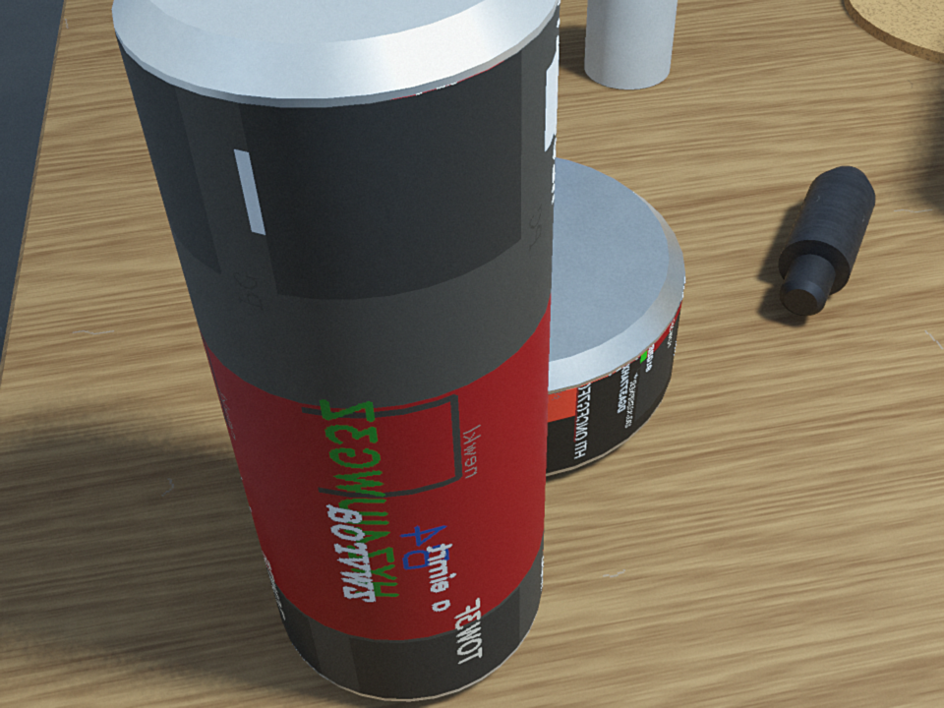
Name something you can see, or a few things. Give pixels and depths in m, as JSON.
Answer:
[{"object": "can", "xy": [371, 305], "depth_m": 0.129}]

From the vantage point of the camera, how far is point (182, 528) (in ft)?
0.760

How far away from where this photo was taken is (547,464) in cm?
23.1

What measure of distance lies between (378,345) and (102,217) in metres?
0.207

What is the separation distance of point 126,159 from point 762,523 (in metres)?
0.223

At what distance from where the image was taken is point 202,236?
0.129 m

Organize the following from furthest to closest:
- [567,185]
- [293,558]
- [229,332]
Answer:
[567,185], [293,558], [229,332]

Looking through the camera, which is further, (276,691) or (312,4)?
(276,691)

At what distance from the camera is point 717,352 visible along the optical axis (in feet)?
0.872

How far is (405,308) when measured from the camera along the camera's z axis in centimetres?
13.0

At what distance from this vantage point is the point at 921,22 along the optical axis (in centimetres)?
37.4

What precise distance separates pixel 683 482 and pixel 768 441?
0.078ft

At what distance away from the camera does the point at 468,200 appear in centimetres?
12.4

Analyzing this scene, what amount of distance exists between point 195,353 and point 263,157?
0.164 meters

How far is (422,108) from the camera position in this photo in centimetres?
11.2

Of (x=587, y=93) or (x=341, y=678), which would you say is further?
(x=587, y=93)

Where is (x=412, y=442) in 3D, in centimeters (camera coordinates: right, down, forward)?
(-0.8, 1.2, 14.7)

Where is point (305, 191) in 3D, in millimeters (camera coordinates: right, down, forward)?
(-18, -18, 117)
